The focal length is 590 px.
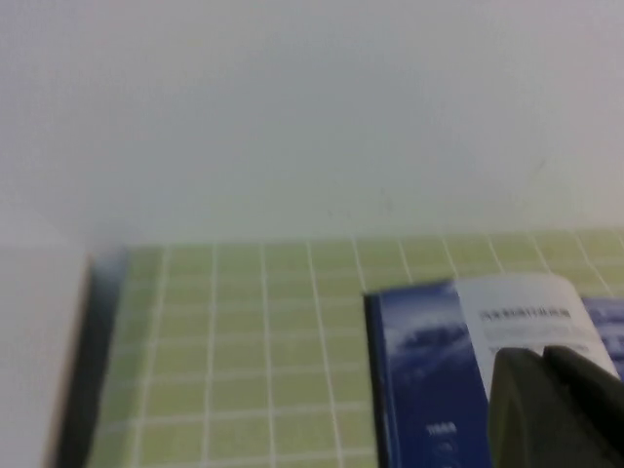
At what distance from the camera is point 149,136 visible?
57.2 centimetres

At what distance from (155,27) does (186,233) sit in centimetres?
23.3

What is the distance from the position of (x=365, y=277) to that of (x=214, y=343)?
0.181 m

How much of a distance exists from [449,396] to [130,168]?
375 millimetres

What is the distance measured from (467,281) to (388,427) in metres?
0.214

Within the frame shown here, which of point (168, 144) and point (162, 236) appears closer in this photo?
point (168, 144)

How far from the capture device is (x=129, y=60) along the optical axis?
0.520 m

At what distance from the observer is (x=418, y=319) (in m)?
0.576

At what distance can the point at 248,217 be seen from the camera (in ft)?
2.145

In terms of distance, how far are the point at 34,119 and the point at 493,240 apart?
50.8 cm

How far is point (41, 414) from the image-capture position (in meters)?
0.486

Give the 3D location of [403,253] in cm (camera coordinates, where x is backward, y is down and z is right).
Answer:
(-67.4, 1.3, 10.9)

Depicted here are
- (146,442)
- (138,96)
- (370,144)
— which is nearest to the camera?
(146,442)

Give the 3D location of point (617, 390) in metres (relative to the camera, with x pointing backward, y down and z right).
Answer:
(-0.091, 0.023, 0.048)

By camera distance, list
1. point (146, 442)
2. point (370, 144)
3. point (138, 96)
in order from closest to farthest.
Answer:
1. point (146, 442)
2. point (138, 96)
3. point (370, 144)

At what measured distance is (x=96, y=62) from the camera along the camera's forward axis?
0.519 metres

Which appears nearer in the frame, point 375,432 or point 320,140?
point 375,432

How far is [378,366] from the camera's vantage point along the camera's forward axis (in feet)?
1.753

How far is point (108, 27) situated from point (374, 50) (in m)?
0.231

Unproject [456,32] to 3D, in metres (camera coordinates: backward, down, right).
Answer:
(-0.531, -0.187, 0.133)

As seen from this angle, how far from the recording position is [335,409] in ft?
1.641

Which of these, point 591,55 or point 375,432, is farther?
point 591,55

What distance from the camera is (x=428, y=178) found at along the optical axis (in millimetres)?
641
